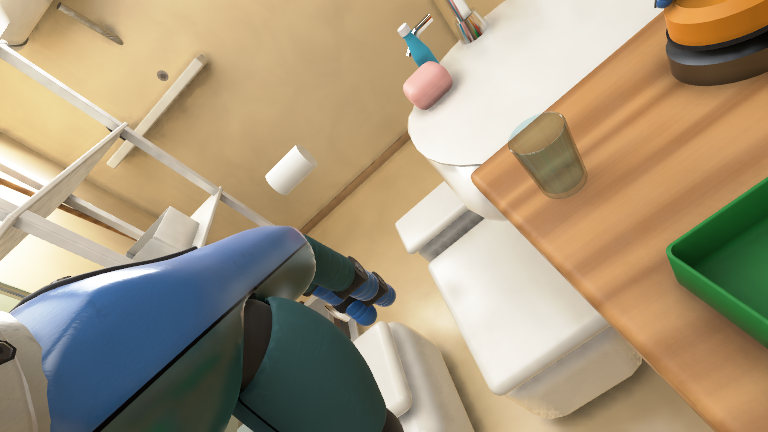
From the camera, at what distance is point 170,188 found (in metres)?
2.329

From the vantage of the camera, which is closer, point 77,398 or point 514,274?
point 77,398

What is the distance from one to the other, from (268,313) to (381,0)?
92.13 inches

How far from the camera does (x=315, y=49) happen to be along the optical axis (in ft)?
6.850

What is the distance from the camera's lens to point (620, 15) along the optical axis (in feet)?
1.592

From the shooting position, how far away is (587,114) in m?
0.415

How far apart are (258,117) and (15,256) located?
1.363 meters

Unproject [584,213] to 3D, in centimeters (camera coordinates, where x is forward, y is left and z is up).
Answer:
(34.5, -20.1, 0.2)

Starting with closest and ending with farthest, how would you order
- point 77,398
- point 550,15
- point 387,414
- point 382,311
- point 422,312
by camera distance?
point 77,398, point 387,414, point 550,15, point 422,312, point 382,311

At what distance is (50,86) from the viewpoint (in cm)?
122.3

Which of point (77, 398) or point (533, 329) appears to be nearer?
point (77, 398)

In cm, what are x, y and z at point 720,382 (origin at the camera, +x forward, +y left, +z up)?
(21.9, -21.4, -10.6)

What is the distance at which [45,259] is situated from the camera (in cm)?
166.6

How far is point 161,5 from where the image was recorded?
5.940 feet

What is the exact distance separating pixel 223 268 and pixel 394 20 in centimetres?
235.8

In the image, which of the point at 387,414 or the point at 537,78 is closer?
the point at 387,414

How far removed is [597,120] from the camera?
0.400 meters

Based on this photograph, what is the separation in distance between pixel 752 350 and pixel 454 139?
1.432 ft

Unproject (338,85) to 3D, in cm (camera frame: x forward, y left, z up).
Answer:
(222.9, 29.5, 84.5)

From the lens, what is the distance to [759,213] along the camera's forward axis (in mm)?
241

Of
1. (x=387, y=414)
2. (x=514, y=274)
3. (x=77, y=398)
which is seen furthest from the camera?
(x=514, y=274)

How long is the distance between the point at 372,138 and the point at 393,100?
0.300m

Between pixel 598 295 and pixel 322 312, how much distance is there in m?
1.565
